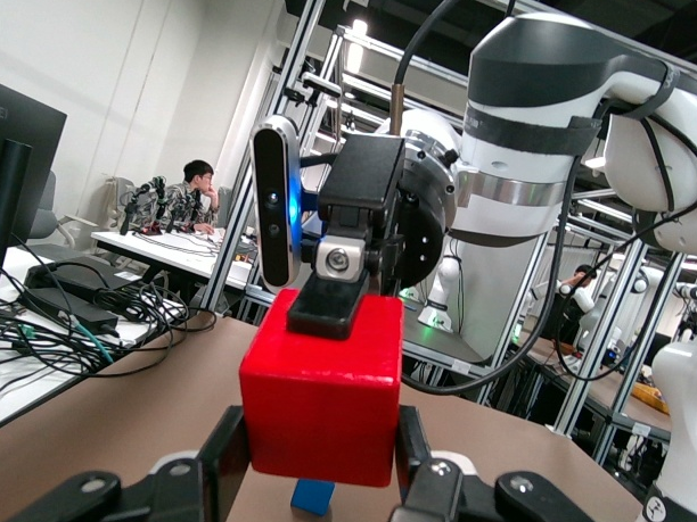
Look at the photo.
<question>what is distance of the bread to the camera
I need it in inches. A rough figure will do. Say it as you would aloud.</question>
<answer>no bread in this image</answer>
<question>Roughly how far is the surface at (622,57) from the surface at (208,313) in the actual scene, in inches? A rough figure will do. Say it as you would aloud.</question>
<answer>forty-seven inches</answer>
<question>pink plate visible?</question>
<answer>no</answer>
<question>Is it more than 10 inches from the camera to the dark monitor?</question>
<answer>yes</answer>
